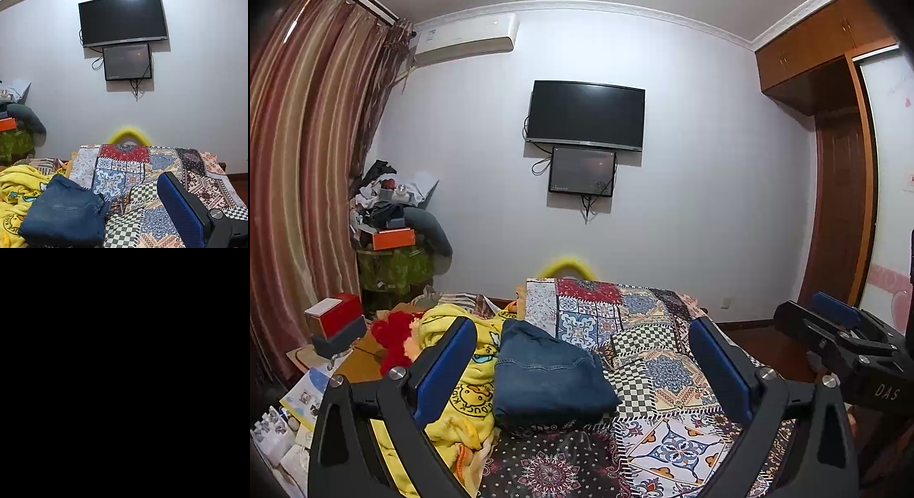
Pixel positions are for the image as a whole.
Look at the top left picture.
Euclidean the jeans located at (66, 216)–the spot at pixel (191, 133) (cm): 138
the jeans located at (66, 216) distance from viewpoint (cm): 45
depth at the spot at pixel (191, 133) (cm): 159
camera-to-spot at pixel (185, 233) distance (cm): 8
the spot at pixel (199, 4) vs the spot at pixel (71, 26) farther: spot at pixel (71, 26)
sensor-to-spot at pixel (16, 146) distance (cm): 150
